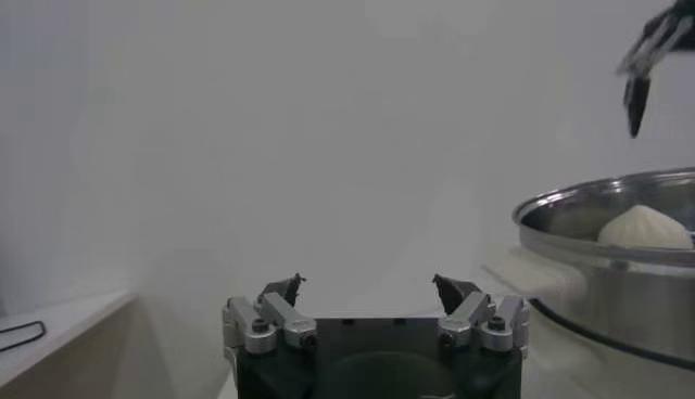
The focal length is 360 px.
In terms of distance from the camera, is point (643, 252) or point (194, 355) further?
point (194, 355)

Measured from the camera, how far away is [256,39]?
605 mm

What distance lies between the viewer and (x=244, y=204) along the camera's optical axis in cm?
64.9

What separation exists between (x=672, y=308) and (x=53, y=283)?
875 millimetres

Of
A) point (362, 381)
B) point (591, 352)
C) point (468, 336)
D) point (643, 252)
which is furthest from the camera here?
point (591, 352)

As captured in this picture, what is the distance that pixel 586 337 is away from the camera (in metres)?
0.255

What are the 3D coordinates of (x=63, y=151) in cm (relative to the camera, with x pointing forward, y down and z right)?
(62.2, -8.7, -50.3)

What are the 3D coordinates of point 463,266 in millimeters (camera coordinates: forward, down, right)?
(681, 125, 217)

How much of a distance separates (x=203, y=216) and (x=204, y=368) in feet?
1.010

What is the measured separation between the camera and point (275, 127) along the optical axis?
2.063 feet

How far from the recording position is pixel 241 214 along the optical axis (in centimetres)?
65.1

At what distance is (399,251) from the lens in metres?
0.672

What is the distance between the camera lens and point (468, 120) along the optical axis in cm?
63.8

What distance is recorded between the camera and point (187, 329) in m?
0.686

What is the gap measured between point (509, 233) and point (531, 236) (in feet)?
1.343

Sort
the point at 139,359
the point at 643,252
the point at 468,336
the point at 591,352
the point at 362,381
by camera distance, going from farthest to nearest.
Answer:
1. the point at 139,359
2. the point at 591,352
3. the point at 643,252
4. the point at 468,336
5. the point at 362,381

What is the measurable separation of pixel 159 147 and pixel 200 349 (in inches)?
15.47

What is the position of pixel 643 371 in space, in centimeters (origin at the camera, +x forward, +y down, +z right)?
(22.7, 10.9, 18.9)

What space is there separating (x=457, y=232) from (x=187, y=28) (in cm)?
59.6

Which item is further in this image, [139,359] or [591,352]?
[139,359]

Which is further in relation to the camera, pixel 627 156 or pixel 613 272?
pixel 627 156

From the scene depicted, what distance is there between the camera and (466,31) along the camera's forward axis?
0.614 m

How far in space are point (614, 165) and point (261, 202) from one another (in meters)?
0.658
